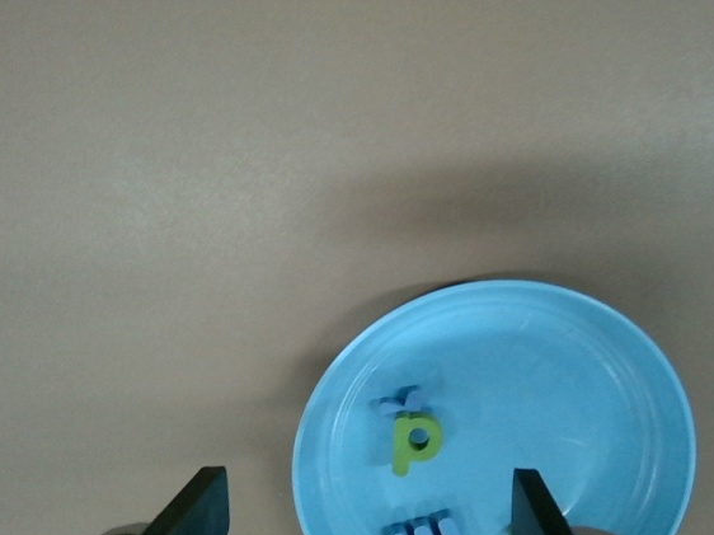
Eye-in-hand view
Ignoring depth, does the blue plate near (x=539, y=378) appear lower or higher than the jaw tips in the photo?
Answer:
Higher.
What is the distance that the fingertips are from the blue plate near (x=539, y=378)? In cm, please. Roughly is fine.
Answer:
13 cm.
